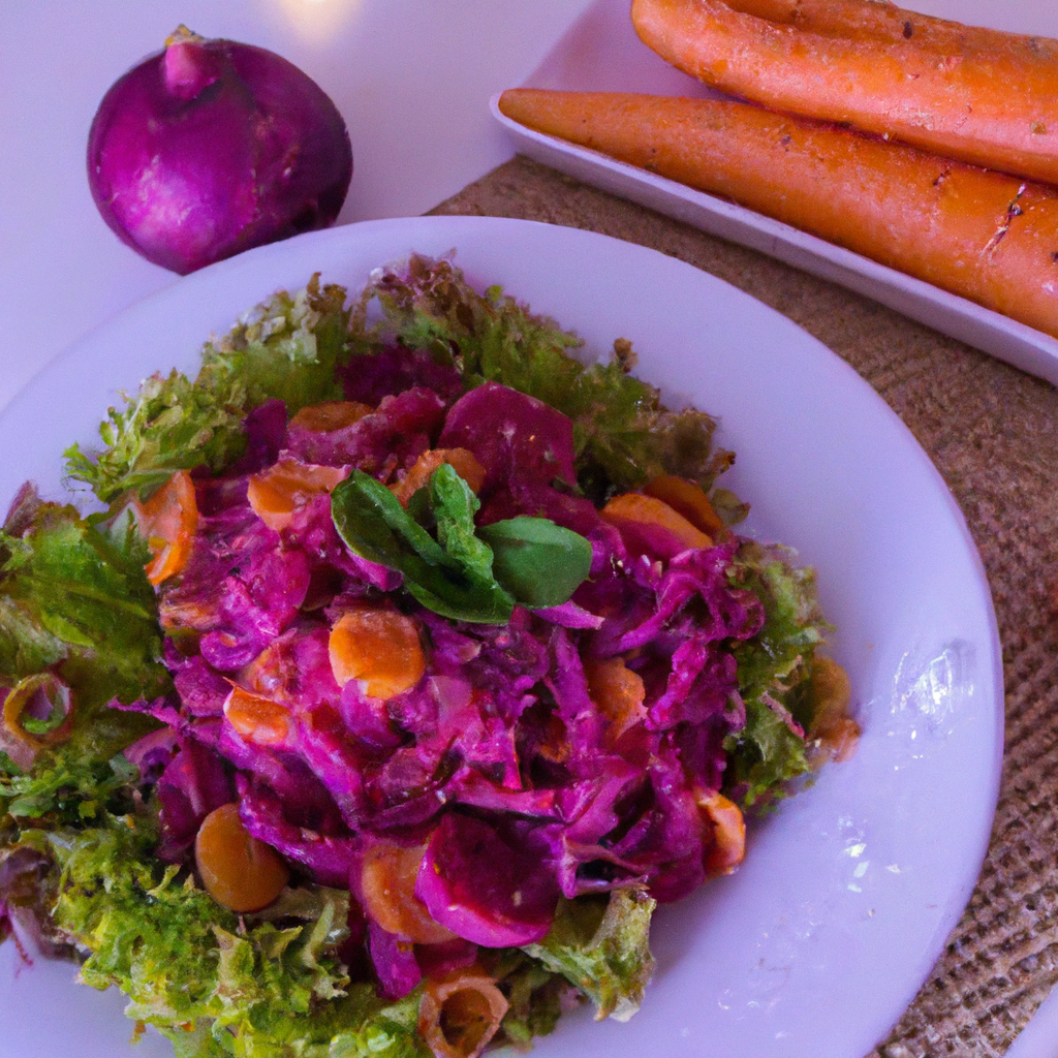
**Please compute the straight-line distance between the purple onion located at (215,153) and the green herb garnish located at (460,548). Reply in plain English.**
About 6.7 inches.

**Checking: how far is the basil leaf located at (421,550) from the carrot slice located at (168,526)? Reply in plain English.**
The distance is about 2.9 inches.

**Measured from the camera, is the purple onion farther than the carrot slice located at (168,526)? Return a boolean.**
true

**how far away is the basil leaf located at (421,550) from the camera in this shot
Reply in plain English.**
Roughly 13.0 inches from the viewpoint.

**What's the distance to point (1008,177) from the camera position? Reply in plain English.**
The depth is 17.3 inches.

**Is the distance from the camera to point (625,373) smaller than the distance from the camera to point (576,829)? Return a boolean.**
false

